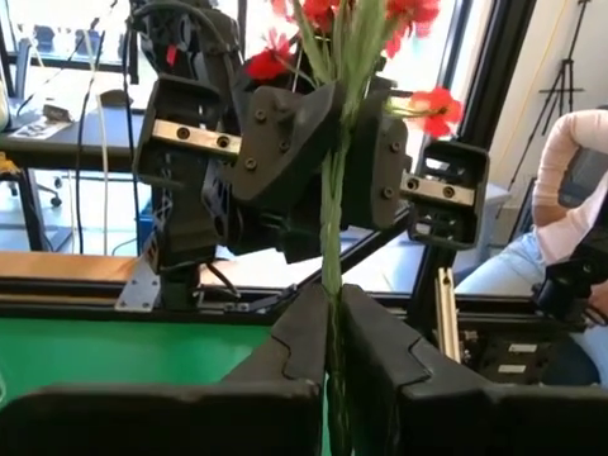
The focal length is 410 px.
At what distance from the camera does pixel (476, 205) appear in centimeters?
roughly 22.7 cm

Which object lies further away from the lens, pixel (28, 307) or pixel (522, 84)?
pixel (522, 84)

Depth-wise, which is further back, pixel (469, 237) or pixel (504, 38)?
pixel (504, 38)

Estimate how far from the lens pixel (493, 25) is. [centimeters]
roughly 44.7 cm

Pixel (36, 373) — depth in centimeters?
roughly 46.4 cm

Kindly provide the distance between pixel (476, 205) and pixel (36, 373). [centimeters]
roughly 50.4 cm

